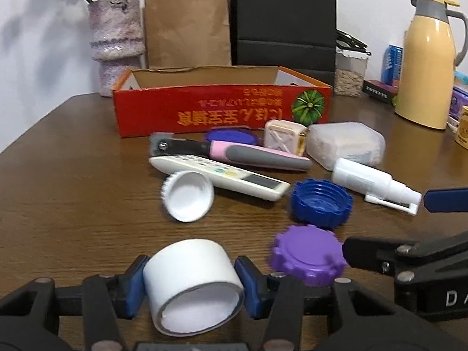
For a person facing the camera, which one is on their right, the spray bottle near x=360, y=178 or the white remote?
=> the white remote
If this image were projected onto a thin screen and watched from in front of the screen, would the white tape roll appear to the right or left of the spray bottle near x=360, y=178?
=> left
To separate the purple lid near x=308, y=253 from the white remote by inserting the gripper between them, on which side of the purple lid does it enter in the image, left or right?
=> left
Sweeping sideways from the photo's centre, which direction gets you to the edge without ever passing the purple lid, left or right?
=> left
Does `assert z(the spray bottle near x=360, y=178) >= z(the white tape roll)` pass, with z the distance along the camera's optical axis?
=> yes
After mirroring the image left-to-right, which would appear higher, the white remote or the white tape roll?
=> the white remote
